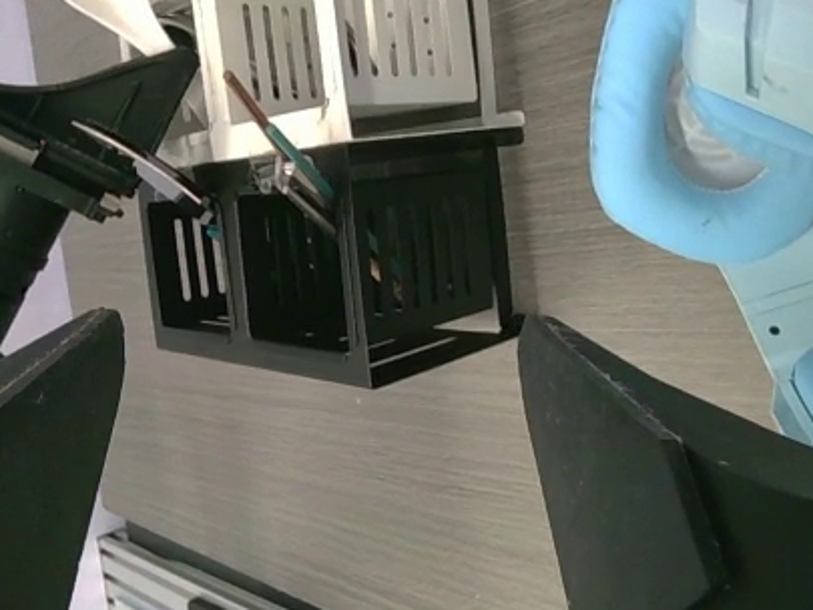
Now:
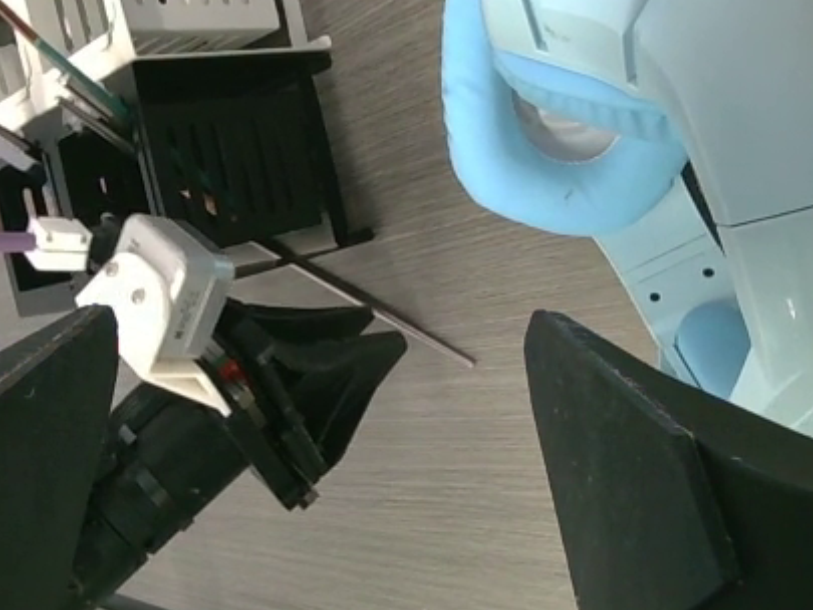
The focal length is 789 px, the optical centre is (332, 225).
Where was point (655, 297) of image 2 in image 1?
[775, 331]
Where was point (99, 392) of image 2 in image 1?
on the gripper
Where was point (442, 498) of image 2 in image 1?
[512, 493]
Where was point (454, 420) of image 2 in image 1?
hidden
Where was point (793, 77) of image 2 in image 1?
out of view
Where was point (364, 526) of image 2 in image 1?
[426, 508]
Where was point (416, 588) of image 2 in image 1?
[472, 575]
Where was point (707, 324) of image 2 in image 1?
out of view
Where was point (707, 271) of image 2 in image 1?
out of view
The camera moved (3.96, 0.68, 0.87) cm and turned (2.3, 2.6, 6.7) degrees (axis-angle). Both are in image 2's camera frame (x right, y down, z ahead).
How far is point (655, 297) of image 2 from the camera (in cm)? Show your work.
Same point in image 1: (775, 331)
Lens distortion: small
With the camera's turn undone = (775, 331) rotated by (-2.3, -2.6, -6.7) degrees = (742, 311)
Shift in x = 742 - 655 = 87 px
Pixels from centre = 742 - 332 = 410 px
Depth = (focal length * move right - pixels from centre * move ahead) / shift = (789 * 3.96 - 410 * 0.87) / 87 = (3124.44 - 356.7) / 87 = 2767.74 / 87 = 31.8 cm
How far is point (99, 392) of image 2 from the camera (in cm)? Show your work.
Same point in image 1: it moves with the camera, so can't triangulate
Depth by eye ≈ 13.7 cm
